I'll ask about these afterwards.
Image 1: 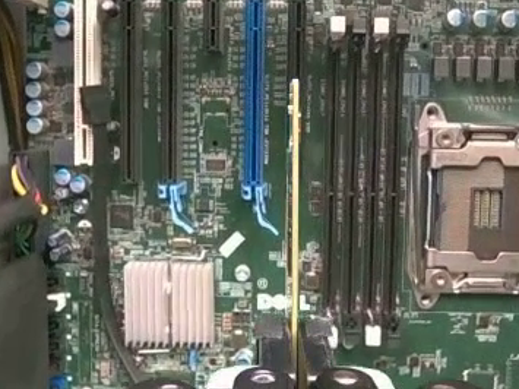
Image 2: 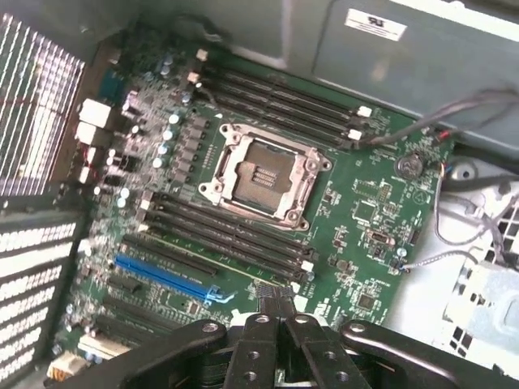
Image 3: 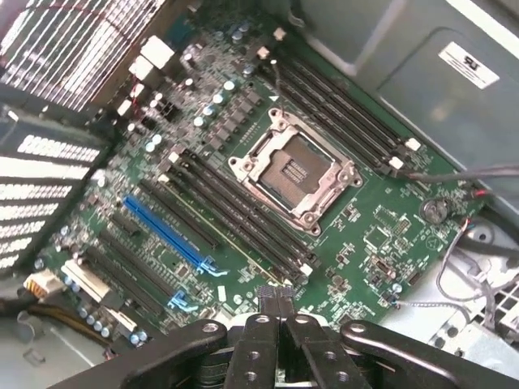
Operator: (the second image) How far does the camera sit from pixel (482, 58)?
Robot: roughly 163 millimetres
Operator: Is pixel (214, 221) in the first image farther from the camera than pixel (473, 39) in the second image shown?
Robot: yes
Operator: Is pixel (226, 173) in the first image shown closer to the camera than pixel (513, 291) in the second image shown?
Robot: no
